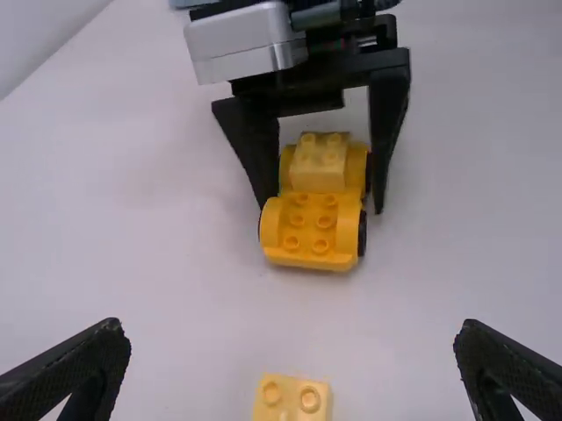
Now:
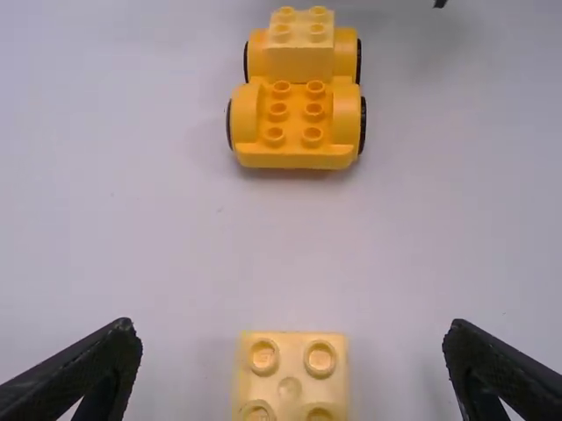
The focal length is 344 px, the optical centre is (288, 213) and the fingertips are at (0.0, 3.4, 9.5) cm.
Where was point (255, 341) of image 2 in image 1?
[267, 382]
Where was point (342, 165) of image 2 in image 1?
[344, 268]
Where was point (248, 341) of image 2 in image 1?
[263, 381]
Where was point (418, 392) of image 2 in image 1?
out of view
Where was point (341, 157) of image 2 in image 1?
[342, 264]
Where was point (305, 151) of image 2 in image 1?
[314, 258]
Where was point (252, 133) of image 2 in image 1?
[274, 241]
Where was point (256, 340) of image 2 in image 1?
[267, 381]
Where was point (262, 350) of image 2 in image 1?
[270, 388]
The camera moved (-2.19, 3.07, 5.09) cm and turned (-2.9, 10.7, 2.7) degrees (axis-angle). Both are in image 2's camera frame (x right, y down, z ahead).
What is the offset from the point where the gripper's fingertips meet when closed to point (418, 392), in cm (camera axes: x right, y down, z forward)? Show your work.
Same point in image 1: out of view, so can't triangulate
Depth ≈ 11.0 cm
Right of the camera = (x - centre x) * depth / focal length = (418 - 288) * 11.0 / 344 = 4.2 cm
Down from the camera = (y - centre y) * depth / focal length = (392 - 213) * 11.0 / 344 = 5.7 cm
From the fingertips = (right, down, depth) - fingertips = (4.2, 5.7, 11.0) - (0.0, 3.4, 9.5) = (4.2, 2.3, 1.5) cm
Between the fingers? no
